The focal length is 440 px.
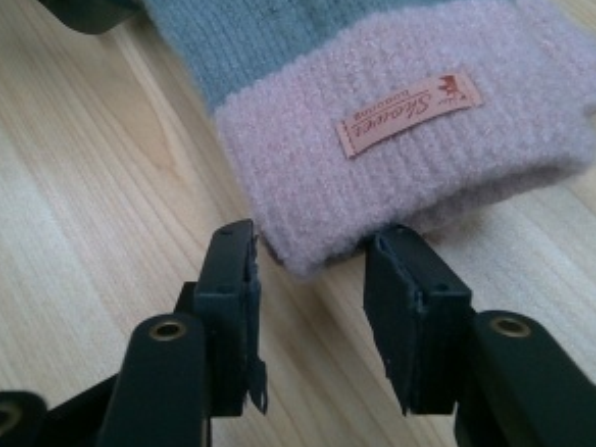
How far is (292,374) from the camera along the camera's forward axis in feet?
0.40

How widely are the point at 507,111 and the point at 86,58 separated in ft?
0.43

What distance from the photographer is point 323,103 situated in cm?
11.0

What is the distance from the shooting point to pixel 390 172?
0.10m

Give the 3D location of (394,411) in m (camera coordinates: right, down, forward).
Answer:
(0.026, 0.050, 0.119)

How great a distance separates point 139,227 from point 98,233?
13 mm

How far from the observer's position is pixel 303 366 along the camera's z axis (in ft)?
0.40

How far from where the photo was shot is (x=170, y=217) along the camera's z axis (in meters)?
0.13

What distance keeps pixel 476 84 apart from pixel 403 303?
5.7 centimetres

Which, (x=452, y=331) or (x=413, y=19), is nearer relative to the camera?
(x=452, y=331)

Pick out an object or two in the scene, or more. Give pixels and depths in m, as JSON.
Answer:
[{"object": "small label", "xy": [409, 111], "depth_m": 0.102}, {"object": "pink cuff", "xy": [411, 141], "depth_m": 0.101}]

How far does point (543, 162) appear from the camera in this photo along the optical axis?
3.99 inches

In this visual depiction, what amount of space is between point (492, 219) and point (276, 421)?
85 mm

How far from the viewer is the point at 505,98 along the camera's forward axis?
102 mm

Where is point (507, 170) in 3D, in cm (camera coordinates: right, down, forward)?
(4.6, -1.2, 10.0)

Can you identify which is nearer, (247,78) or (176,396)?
(176,396)

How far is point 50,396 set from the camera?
11.9 centimetres
